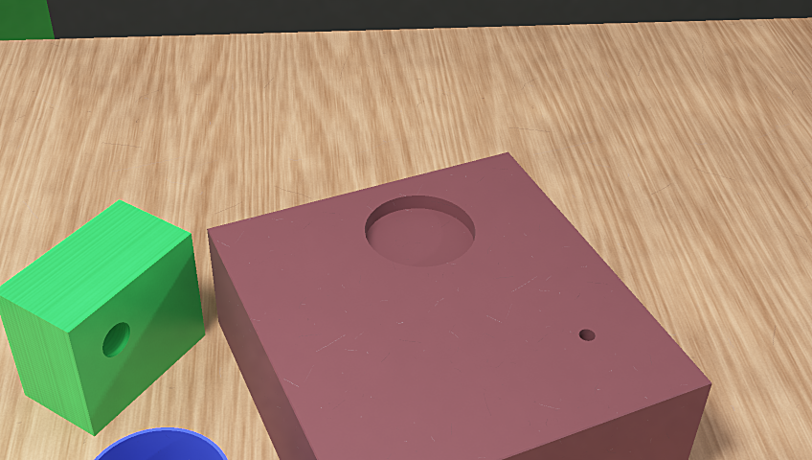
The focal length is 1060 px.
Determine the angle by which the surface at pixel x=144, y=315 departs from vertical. 0°.
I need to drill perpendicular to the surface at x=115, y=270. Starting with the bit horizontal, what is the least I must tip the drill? 90°.
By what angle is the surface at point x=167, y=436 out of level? 90°.
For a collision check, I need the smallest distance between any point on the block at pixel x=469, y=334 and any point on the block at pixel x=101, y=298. 8 mm.
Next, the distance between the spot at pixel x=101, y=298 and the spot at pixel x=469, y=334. 146 mm.
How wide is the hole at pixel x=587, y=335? 6 mm.
